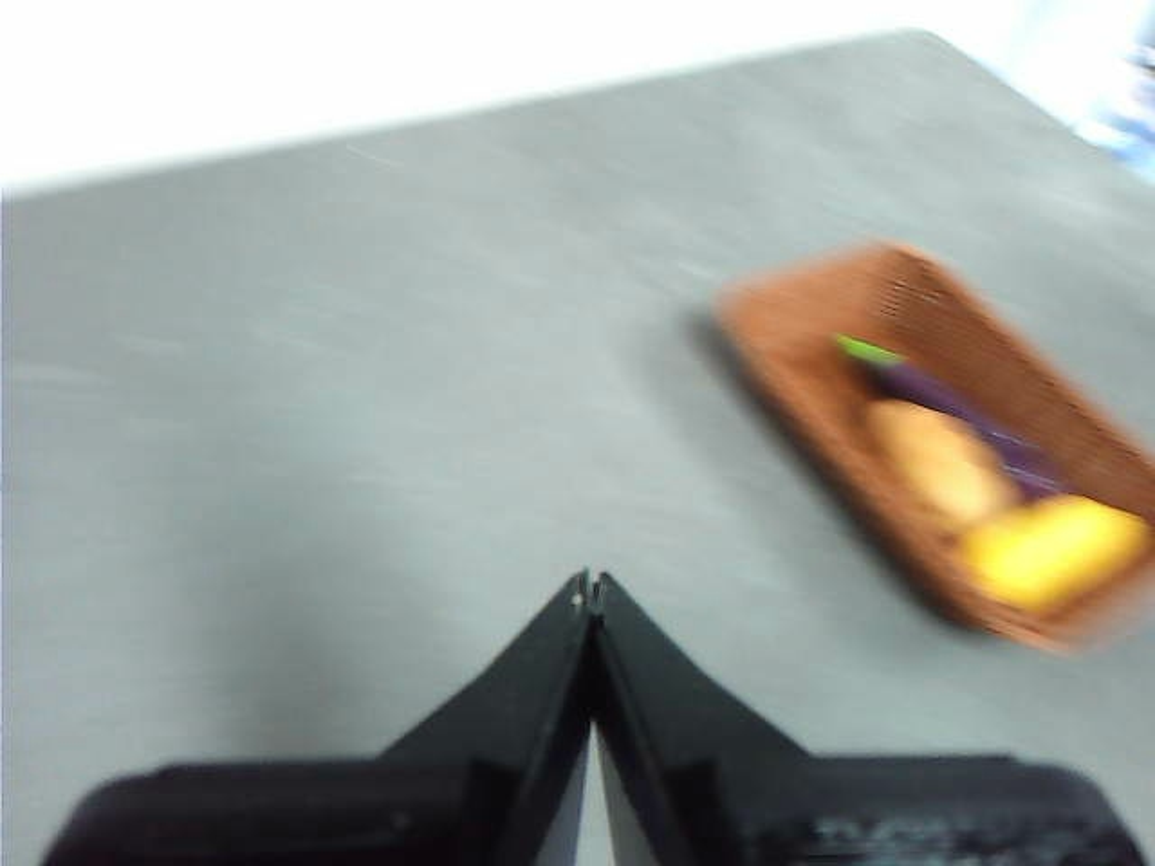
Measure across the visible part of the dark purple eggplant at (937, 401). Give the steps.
Actual span ≈ 17.7 cm
Opposite edges: (849, 335), (1057, 491)
Span in the image = √((1057 − 849)² + (491 − 335)²) = 260 px
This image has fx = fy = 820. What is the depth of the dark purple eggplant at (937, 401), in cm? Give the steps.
Distance = focal length × actual span / span in the image = 820 × 17.7 / 260 = 55.8 cm
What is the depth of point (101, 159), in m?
0.65
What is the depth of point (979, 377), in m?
0.58
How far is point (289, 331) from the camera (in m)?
0.59
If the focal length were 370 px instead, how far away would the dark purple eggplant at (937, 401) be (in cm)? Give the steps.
Distance = focal length × actual span / span in the image = 370 × 17.7 / 260 = 25.2 cm
